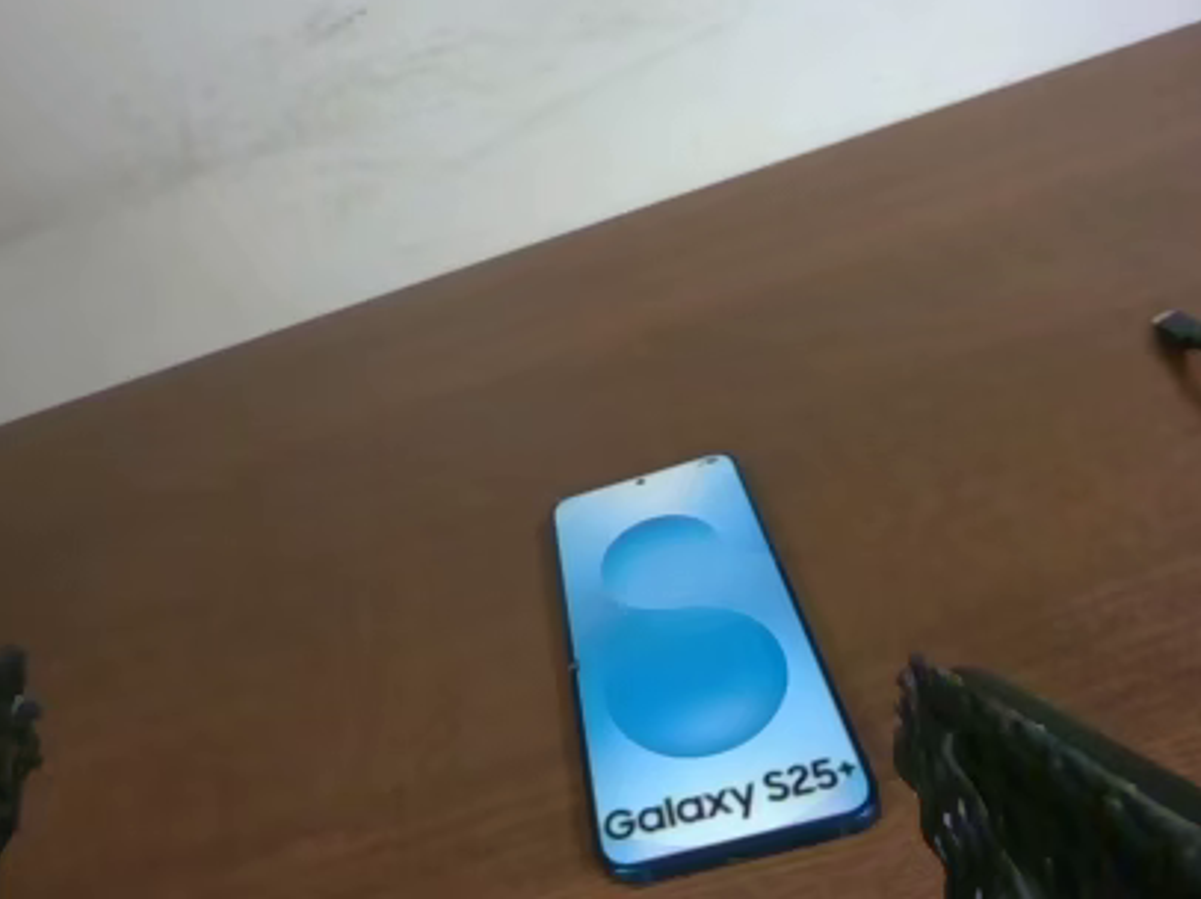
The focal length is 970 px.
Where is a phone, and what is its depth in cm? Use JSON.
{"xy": [726, 764], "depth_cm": 26.8}
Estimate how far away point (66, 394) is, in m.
0.659
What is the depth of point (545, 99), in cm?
58.5
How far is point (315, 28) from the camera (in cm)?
55.6
